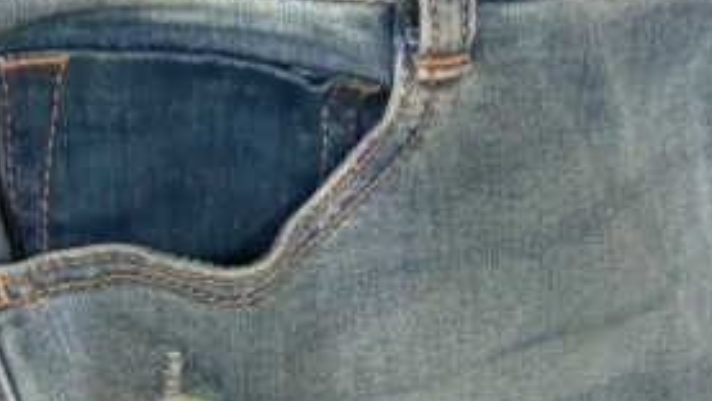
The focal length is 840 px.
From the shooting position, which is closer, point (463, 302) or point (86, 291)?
point (86, 291)

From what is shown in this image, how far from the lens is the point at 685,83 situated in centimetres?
21.7

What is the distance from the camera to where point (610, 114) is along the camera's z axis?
21.2 cm

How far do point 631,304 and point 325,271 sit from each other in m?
0.090

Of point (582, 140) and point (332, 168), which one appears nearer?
point (332, 168)

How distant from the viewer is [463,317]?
217 mm

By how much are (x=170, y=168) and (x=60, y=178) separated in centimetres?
2.3

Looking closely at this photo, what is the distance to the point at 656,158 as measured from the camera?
222 millimetres

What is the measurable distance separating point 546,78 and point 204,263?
0.090m

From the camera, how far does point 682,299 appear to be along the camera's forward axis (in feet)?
0.794

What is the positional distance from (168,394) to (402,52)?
95mm

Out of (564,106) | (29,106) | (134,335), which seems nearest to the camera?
(29,106)

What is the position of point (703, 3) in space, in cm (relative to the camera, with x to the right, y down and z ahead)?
(8.1, -4.7, 21.1)

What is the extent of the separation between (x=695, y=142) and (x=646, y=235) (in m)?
0.026

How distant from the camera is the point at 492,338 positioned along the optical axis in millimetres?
222

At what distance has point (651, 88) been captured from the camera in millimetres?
214

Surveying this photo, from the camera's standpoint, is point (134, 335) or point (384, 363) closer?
point (134, 335)

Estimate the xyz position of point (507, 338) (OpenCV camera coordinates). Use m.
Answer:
(0.038, 0.036, 0.224)

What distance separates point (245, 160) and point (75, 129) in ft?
0.121

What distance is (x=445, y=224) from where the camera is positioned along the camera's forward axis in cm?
20.5

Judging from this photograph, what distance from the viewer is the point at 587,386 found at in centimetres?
24.0

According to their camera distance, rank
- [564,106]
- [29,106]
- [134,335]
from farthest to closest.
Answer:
[564,106]
[134,335]
[29,106]

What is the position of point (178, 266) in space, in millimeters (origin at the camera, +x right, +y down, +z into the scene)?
(-40, 15, 182)
